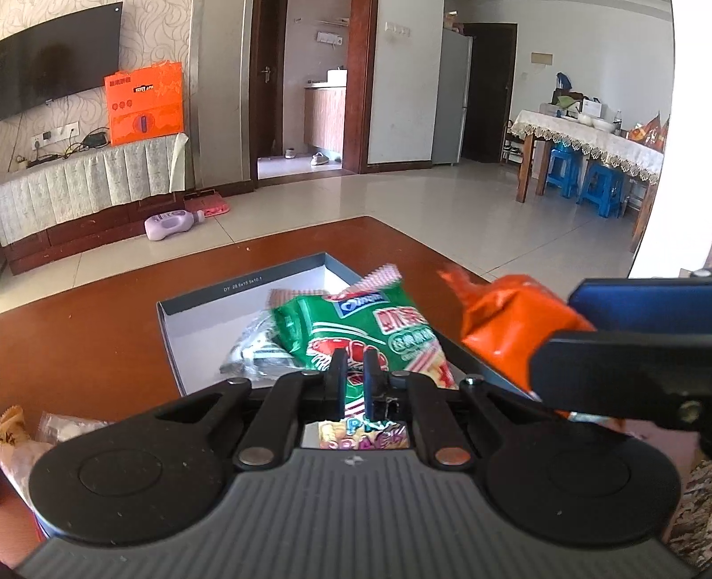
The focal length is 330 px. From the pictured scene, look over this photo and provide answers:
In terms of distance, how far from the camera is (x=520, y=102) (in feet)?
11.87

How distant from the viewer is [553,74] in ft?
10.09

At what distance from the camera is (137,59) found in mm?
1297

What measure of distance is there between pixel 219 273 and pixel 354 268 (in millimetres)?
154

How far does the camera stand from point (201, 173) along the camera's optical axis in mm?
1879

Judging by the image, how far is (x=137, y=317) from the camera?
27.3cm

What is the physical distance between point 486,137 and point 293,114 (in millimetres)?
2584

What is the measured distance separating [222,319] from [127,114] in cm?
156.4

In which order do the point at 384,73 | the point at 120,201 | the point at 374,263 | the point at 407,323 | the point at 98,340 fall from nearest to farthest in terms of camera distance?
1. the point at 407,323
2. the point at 98,340
3. the point at 374,263
4. the point at 120,201
5. the point at 384,73

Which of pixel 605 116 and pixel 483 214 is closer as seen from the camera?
pixel 483 214

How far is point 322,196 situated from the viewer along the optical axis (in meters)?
2.11

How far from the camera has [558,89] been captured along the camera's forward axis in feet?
9.88

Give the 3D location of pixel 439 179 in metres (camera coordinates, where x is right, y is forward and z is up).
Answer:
(0.722, 2.743, 0.861)

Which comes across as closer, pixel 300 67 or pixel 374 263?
pixel 374 263

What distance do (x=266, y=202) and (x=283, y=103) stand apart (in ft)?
6.20

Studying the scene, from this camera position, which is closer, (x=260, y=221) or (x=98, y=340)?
(x=98, y=340)

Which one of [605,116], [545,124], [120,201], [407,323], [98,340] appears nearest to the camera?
[407,323]

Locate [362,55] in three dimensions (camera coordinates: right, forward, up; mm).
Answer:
(50, 2200, 1757)

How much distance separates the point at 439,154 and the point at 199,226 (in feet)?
8.39

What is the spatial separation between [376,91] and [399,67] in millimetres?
349

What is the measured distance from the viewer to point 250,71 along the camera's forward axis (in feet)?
5.69

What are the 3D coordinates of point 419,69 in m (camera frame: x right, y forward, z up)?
(0.576, 2.552, 1.896)

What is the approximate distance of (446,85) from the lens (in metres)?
2.84
